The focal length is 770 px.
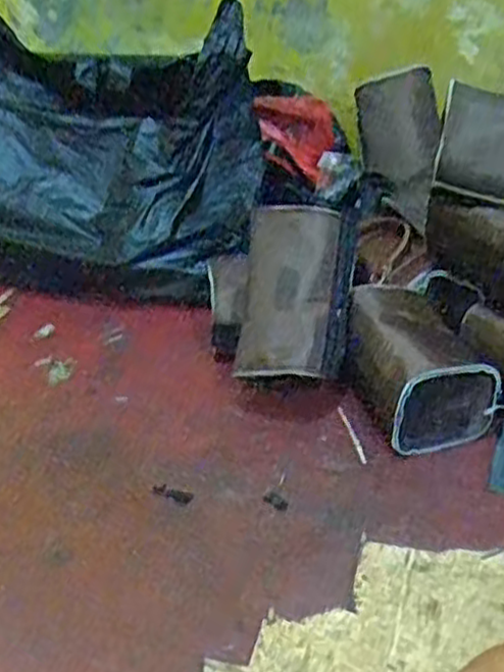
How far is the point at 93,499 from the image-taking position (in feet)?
3.151

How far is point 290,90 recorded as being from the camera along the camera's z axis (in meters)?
1.511

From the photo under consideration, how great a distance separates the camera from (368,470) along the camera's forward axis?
982 mm

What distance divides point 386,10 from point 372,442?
1207mm

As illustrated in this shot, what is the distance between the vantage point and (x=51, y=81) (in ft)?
4.632

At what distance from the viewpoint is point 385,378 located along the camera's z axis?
103.7 cm

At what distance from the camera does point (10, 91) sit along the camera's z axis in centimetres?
141.8

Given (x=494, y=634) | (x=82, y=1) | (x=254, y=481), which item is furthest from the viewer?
(x=82, y=1)

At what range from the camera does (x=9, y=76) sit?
1.427 metres

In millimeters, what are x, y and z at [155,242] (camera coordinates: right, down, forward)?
(-165, -159, 1328)

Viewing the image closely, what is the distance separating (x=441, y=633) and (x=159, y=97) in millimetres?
994

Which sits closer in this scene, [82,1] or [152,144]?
[152,144]

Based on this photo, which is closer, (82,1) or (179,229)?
(179,229)

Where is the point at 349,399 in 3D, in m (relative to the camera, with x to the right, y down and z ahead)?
(0.136, 0.089, 1.069)

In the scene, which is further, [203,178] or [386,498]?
[203,178]

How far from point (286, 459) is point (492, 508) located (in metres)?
0.262

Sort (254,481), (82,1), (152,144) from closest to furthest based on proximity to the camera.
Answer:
1. (254,481)
2. (152,144)
3. (82,1)

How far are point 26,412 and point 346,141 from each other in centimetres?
98.7

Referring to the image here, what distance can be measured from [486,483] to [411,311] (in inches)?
10.23

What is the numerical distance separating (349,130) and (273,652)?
127.7 centimetres

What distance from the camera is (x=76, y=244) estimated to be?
1399 millimetres

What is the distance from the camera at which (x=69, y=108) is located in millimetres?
1399

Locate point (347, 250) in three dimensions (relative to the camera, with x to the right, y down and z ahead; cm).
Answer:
(13.5, -12.0, 109.6)
